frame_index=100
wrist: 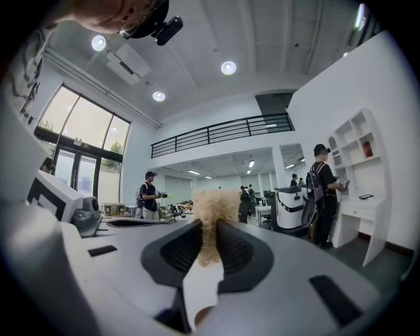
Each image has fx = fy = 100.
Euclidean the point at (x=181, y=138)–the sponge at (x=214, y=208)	4.37 m
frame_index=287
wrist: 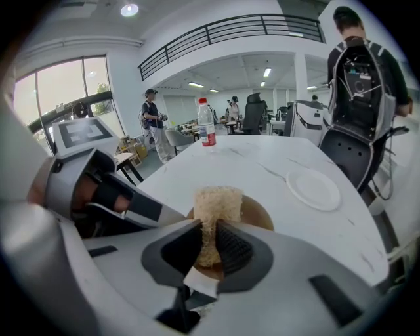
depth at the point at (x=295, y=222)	0.14 m
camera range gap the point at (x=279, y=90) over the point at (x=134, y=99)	1.59 m
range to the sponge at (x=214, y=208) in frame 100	0.10 m
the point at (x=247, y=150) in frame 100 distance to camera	3.05 m
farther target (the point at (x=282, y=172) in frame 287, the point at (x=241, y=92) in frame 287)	the point at (x=241, y=92) in frame 287
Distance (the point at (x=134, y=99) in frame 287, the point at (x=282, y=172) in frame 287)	4.81 m
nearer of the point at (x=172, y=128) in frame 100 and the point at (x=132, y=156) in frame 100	the point at (x=132, y=156) in frame 100
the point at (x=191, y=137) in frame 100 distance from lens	3.92 m
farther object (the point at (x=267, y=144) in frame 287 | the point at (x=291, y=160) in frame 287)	the point at (x=267, y=144) in frame 287
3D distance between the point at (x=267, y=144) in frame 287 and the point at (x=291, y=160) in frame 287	0.16 m
